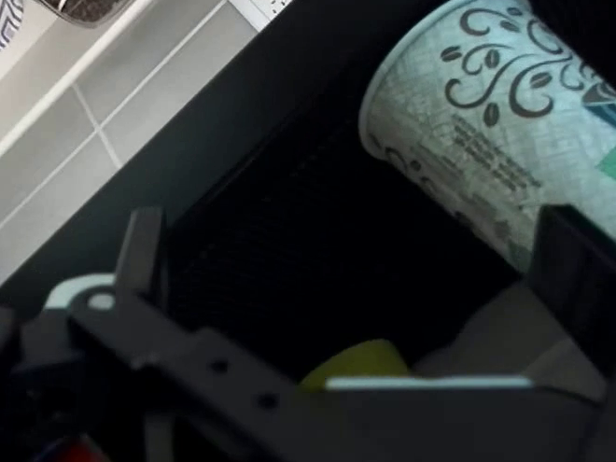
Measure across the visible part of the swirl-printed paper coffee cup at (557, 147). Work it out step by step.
Actual size ≈ 6.5 cm
Opposite edges: (474, 231), (614, 91)
Apparent size = √((614 − 474)² + (231 − 91)²) = 198 px
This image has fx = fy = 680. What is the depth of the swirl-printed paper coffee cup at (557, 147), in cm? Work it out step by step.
Distance from the camera = focal length × actual size ÷ apparent size = 680 × 6.5 ÷ 198 = 22.3 cm
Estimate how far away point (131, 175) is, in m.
0.303
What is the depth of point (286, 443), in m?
0.075
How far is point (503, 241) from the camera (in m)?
0.230
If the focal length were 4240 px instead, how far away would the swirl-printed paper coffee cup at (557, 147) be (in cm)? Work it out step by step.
Distance from the camera = focal length × actual size ÷ apparent size = 4240 × 6.5 ÷ 198 = 139.2 cm
